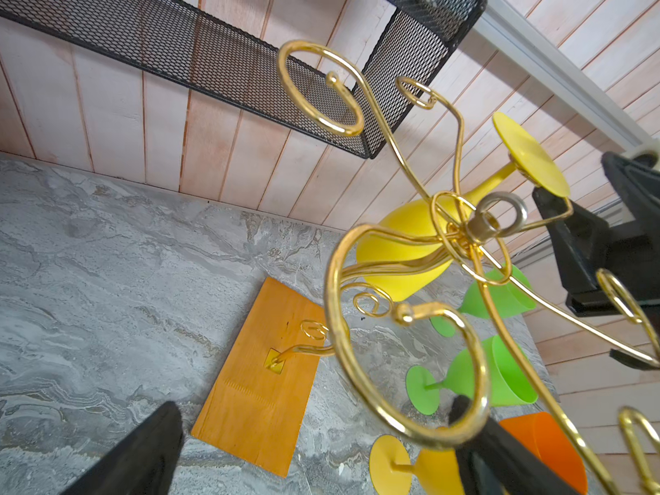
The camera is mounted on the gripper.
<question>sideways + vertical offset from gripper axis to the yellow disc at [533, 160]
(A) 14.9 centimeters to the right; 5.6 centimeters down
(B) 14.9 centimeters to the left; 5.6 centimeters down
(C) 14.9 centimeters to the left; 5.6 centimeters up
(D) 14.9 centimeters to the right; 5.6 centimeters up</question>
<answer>D</answer>
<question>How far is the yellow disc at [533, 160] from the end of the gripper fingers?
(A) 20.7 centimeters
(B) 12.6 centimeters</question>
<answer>A</answer>
